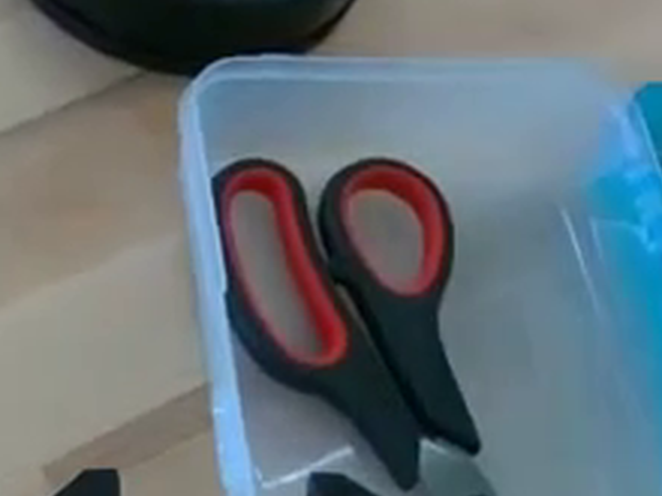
Checking: how far is pixel (386, 82) from my camera right now? Give it in centimetres.
=> 29.1
What depth does the camera see pixel (197, 151) at? Give it in centimetres.
=> 25.1
I need the actual distance from pixel (642, 338) to pixel (197, 151), not the on-screen one. Give it in centimetres.
=> 13.7
Estimate the distance from the camera to pixel (296, 139). Give it in centimetres.
=> 29.4
